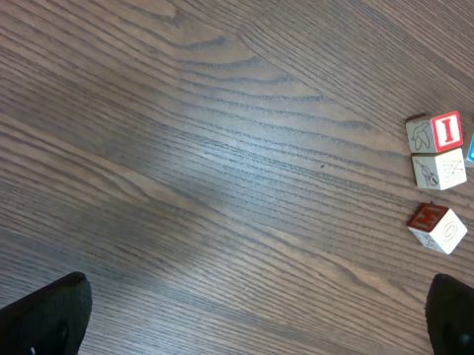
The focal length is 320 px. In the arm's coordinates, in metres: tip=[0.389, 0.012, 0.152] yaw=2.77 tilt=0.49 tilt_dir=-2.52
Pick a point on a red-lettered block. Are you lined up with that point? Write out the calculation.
Red-lettered block: at (435, 226)
Spot straight below the gripper: (194, 211)
Offset right in the image ≈ 0.202 m
Offset up in the image ≈ -0.015 m
Image right, in the arm's axes = (cos(yaw), sin(yaw)) = (cos(2.77), sin(2.77)) = (-0.932, 0.363)
Image up, in the arm's axes = (-sin(yaw), cos(yaw)) = (-0.363, -0.932)
Move = offset right × image right + offset up × image up = 0.202 × (-0.932, 0.363) + (-0.015) × (-0.363, -0.932) = (-0.183, 0.087) m
Target = tip + move = (0.389, 0.012) + (-0.183, 0.087) = (0.206, 0.099) m
Distance to move = √((-0.183)² + 0.087²) = 0.203 m
Lined up (within 0.02 m)? 0.203 ≥ 0.02, so no
